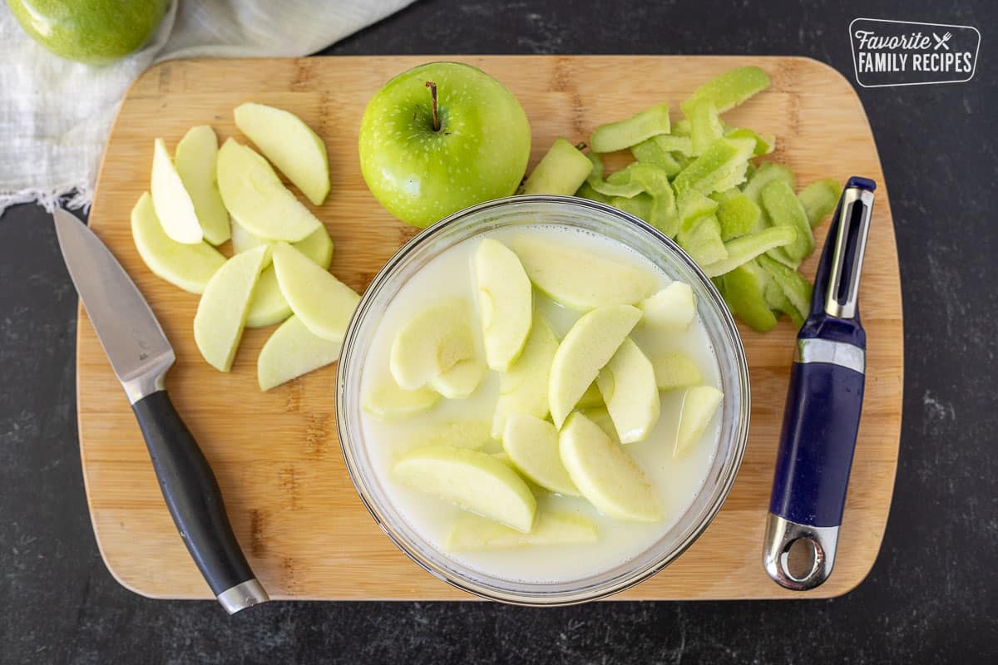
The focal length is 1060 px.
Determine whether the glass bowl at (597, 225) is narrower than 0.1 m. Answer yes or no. no
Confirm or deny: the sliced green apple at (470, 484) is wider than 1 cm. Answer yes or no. yes
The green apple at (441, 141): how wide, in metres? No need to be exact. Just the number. 0.08
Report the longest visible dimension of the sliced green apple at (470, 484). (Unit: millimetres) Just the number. 61
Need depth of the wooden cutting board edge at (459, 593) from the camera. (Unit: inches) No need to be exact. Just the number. 20
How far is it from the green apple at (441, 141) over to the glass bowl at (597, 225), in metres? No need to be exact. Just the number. 0.08
